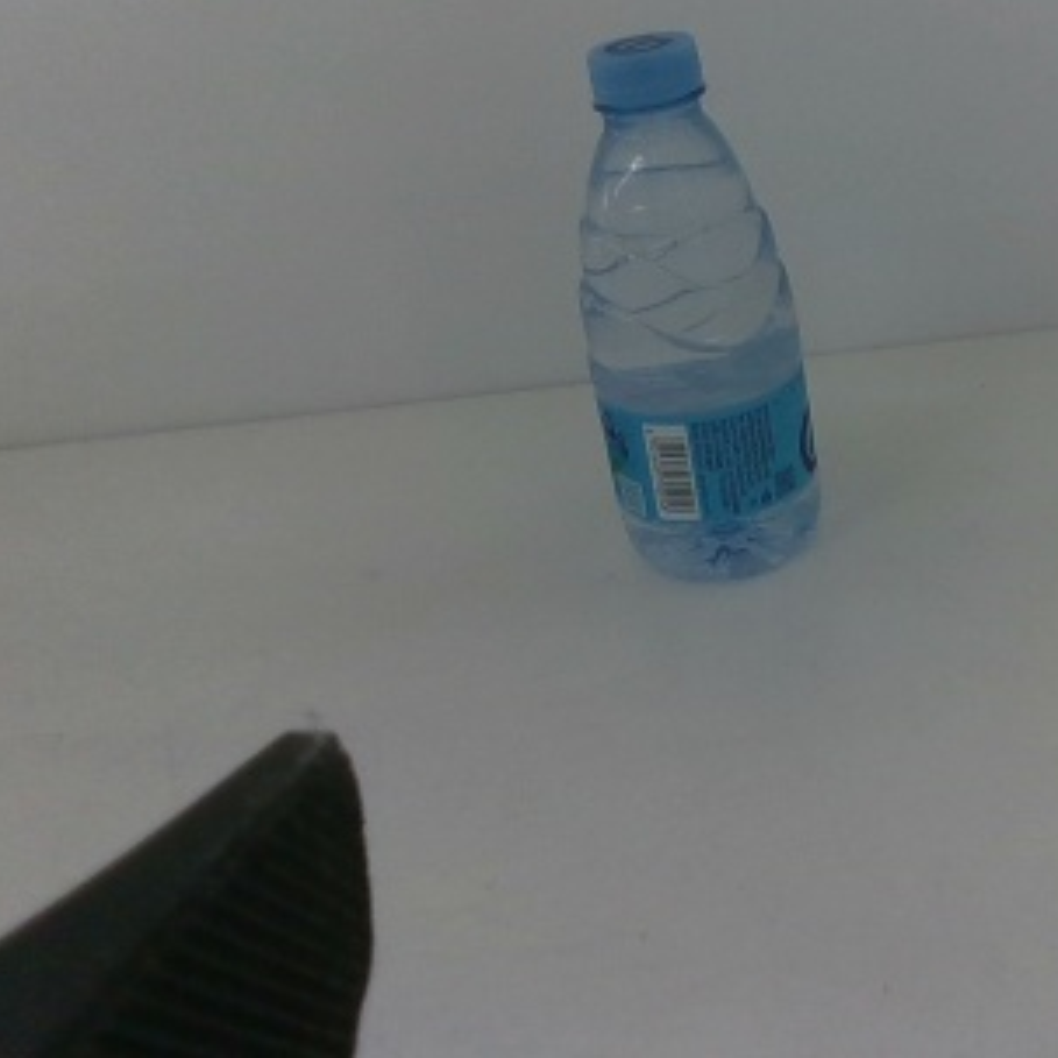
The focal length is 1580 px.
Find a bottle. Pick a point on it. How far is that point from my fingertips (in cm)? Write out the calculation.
Where the fingertips would meet: pixel (848, 849), depth ≈ 11.9 cm
Bottle: pixel (686, 291), depth ≈ 45.1 cm
Forward = object depth - fingertip depth = 45.1 - 11.9 = 33.2 cm
Right of the fingertips ≈ -2.8 cm
Down from the fingertips ≈ -7.1 cm
Distance = sqrt(forward^2 + right^2 + down^2) = sqrt(33.2^2 + (-2.8)^2 + (-7.1)^2) = 34.1 cm
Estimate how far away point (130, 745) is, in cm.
45.7
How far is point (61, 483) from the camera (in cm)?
62.6
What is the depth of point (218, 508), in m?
0.59
